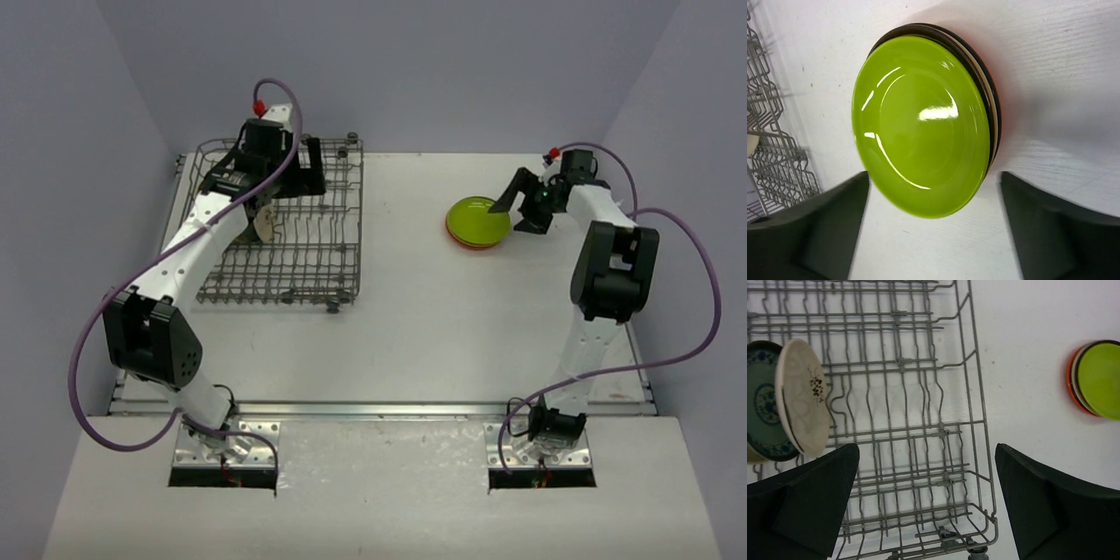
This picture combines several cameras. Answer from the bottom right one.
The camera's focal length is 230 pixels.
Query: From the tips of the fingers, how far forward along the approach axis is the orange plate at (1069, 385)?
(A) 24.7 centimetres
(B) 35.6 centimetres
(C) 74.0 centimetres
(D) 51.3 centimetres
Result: (A) 24.7 centimetres
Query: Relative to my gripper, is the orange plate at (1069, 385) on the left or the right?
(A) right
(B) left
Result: (A) right
